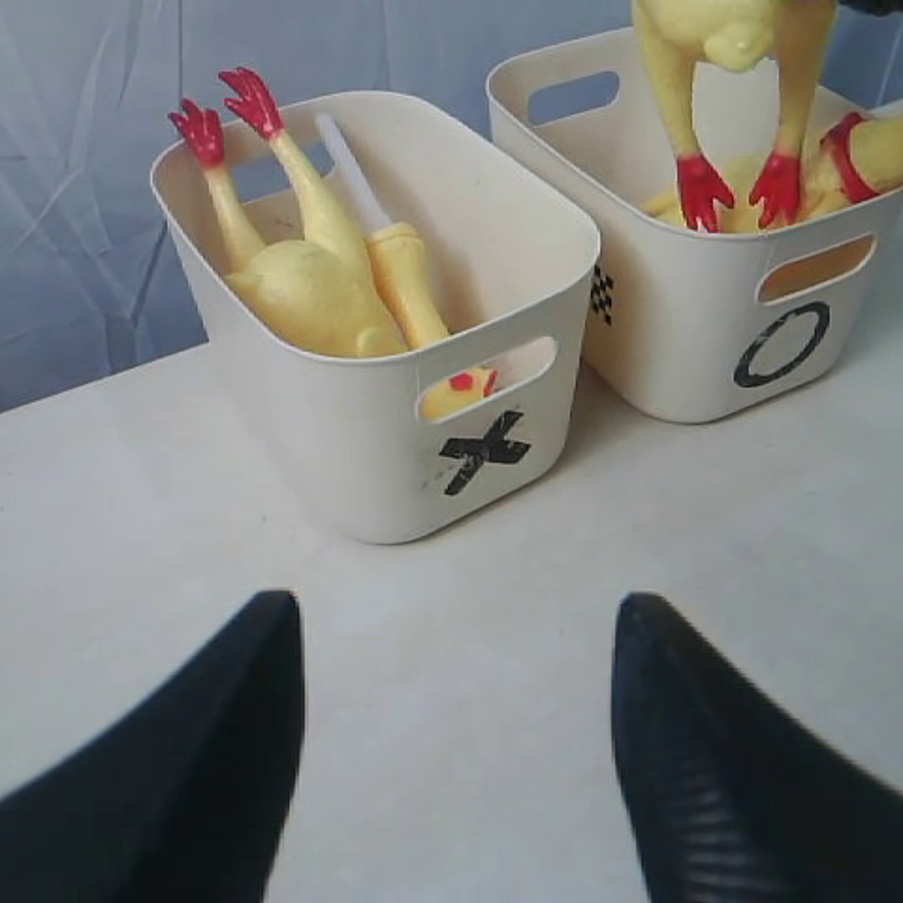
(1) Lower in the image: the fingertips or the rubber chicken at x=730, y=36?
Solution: the fingertips
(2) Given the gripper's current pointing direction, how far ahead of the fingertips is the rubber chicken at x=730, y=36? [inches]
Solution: 13.0 in
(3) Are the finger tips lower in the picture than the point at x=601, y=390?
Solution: yes
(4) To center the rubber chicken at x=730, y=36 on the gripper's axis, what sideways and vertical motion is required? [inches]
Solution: 4.6 in right; 3.2 in up
